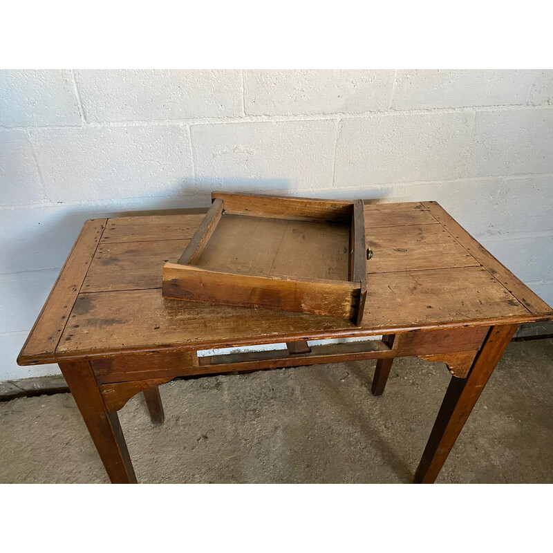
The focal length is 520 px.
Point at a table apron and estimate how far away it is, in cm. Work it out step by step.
Location: (280, 359)
Endpoints: (95, 370), (484, 337)
Size in the image = sqrt((484 - 95)**2 + (370 - 337)**2) = 390 px
Physical size ~ 81.8 cm
Distance = focal length * physical size / size in the image = 520 * 81.8 / 390 = 109.1 cm
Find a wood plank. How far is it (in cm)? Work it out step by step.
Location: (284, 325)
Endpoints: (63, 336), (516, 301)
Size in the image = sqrt((516 - 63)**2 + (336 - 301)**2) = 454 px
Physical size ~ 90.1 cm
Distance = focal length * physical size / size in the image = 520 * 90.1 / 454 = 103.2 cm
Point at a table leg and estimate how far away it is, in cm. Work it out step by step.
Location: (461, 404)
Endpoints: (417, 482), (504, 326)
Size in the image = sqrt((504 - 417)**2 + (482 - 326)**2) = 179 px
Physical size ~ 42.1 cm
Distance = focal length * physical size / size in the image = 520 * 42.1 / 179 = 122.3 cm
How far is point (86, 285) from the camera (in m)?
1.112
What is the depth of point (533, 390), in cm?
178.4
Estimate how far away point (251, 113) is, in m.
1.376
